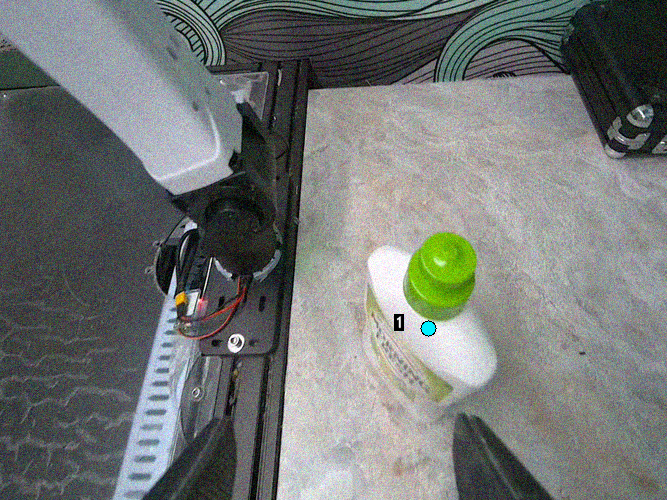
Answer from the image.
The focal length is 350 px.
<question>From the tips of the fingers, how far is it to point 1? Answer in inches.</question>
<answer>3.3 inches</answer>
